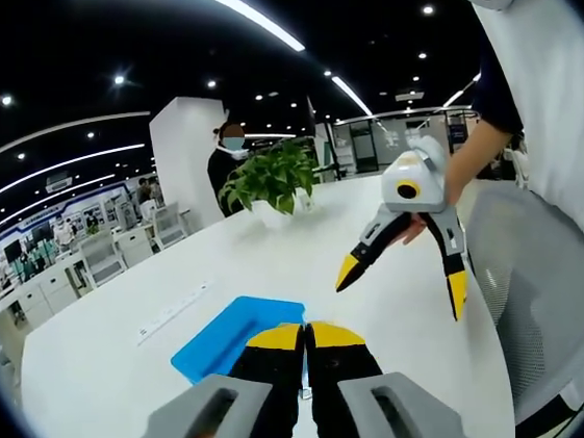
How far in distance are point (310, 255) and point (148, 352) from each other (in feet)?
1.448

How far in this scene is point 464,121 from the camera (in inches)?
162.23

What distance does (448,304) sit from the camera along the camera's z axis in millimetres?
248

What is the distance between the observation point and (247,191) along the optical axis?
2.606ft

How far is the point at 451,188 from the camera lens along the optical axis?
233mm

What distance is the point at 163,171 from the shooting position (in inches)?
126.67

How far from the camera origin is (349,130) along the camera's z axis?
17.542 ft

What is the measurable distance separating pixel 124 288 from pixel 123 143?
15.969 feet

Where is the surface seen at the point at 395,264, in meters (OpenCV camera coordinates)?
(0.210, 0.093, 0.408)

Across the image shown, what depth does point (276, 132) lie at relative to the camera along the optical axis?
209.61 inches

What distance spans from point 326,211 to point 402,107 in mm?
5595

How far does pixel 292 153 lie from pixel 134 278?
78.1 centimetres

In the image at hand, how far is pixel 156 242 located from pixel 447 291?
9.396 feet

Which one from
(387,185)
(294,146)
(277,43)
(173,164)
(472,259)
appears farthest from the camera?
(173,164)

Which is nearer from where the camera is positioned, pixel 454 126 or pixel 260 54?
pixel 260 54

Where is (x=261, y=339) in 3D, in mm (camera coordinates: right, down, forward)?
(-14, 55, 89)

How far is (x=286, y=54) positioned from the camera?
2.858 m

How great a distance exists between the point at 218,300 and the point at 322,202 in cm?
85.0

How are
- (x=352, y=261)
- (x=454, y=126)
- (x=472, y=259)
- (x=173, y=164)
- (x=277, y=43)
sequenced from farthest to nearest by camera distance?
(x=454, y=126), (x=173, y=164), (x=277, y=43), (x=472, y=259), (x=352, y=261)

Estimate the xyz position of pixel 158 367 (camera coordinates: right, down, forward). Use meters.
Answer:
(-0.216, 0.232, 0.240)

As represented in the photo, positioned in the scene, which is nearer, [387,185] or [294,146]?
[387,185]

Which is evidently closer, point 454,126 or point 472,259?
point 472,259

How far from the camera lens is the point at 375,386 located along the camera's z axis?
4.7 cm
